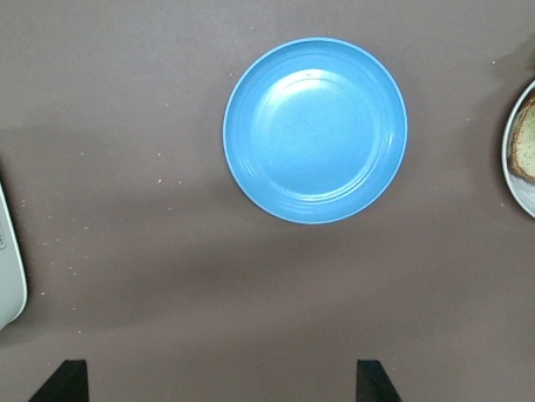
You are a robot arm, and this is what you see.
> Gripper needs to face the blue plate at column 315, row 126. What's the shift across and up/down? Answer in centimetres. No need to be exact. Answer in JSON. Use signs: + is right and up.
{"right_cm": 8, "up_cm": 11}
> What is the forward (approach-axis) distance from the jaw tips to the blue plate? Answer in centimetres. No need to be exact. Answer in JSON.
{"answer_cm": 35}
